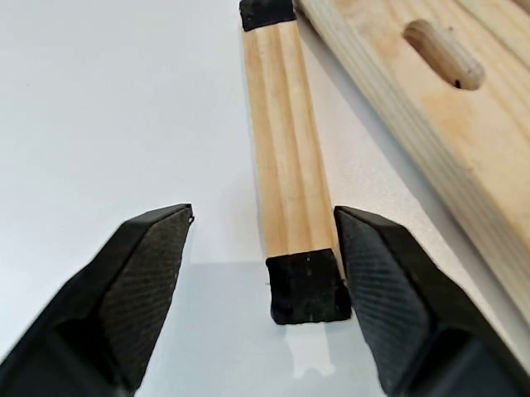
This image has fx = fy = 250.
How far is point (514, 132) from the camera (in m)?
0.08
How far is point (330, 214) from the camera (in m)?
0.09
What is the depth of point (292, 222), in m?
0.09
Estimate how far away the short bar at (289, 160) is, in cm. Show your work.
Real size: about 2.5 cm
Opposite edges: (256, 164), (321, 157)
Size in the image = sqrt((321 - 256)^2 + (164 - 157)^2) = 65 px
Distance = focal length * real size / size in the image = 250 * 2.5 / 65 = 9.6 cm
